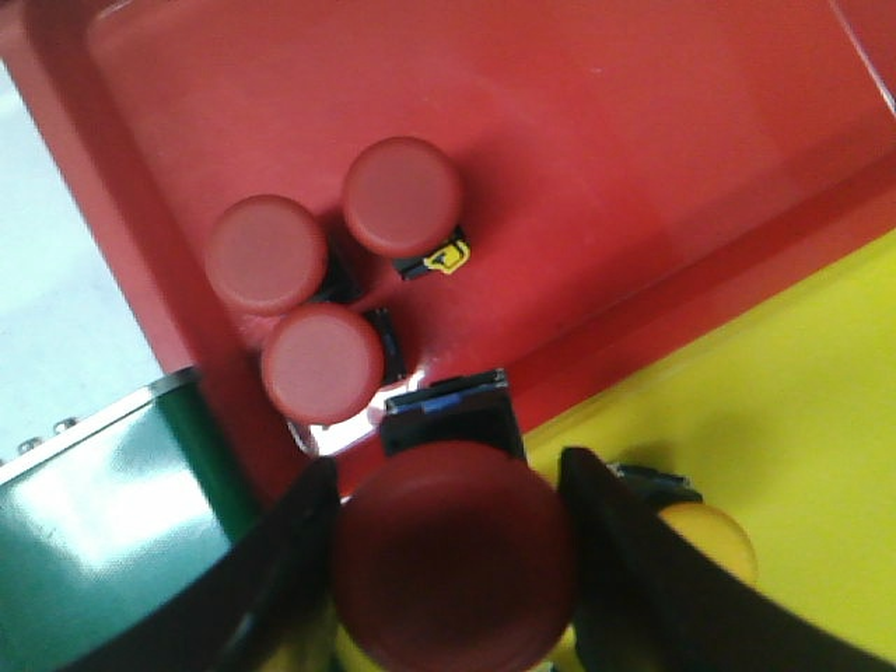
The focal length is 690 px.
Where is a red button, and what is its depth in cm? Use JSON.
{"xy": [457, 552], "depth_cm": 9.3}
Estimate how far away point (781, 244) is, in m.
0.264
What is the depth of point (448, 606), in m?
0.092
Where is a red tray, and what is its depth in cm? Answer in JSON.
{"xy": [630, 156], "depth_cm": 29.1}
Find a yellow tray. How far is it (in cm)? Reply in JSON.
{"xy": [798, 448], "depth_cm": 28.7}
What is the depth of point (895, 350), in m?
0.287
